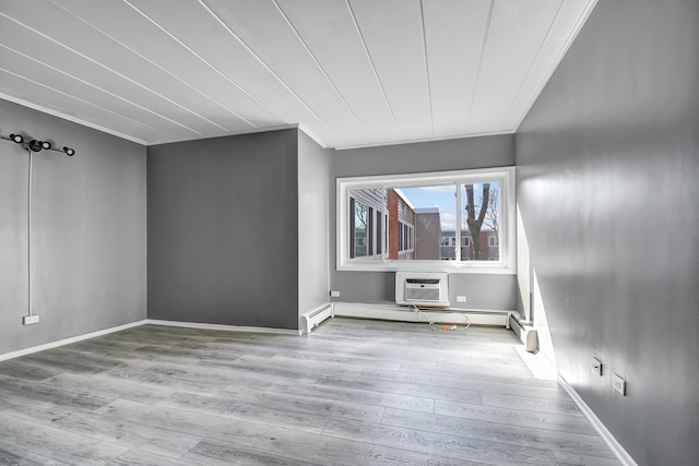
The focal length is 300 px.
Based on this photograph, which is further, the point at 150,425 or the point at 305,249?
the point at 305,249

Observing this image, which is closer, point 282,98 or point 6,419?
point 6,419

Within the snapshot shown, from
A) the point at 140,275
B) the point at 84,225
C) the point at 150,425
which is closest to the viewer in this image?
the point at 150,425

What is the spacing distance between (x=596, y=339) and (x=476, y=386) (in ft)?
2.90

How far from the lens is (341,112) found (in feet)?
10.9

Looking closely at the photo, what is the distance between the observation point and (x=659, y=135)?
4.09ft

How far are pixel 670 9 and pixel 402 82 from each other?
68.7 inches

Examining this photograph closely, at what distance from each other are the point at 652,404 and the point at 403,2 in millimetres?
2318

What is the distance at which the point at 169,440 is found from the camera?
5.53ft

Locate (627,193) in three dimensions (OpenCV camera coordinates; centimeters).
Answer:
(133, -19, 146)

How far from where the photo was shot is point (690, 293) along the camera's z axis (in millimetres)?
1090

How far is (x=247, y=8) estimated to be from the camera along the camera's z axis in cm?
179

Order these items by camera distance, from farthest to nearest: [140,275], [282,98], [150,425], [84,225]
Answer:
[140,275] → [84,225] → [282,98] → [150,425]

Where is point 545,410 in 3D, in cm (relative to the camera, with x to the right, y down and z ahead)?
(125, 114, 195)

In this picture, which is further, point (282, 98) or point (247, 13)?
point (282, 98)

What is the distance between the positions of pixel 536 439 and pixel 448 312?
2.42 metres

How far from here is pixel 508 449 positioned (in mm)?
1590

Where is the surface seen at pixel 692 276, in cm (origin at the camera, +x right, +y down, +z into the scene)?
(122, 15, 108)

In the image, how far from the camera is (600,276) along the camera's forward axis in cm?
173

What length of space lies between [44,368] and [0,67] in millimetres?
2481

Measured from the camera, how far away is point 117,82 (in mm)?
2607

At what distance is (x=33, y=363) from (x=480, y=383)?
386 cm

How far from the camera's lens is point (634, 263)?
1.42 m
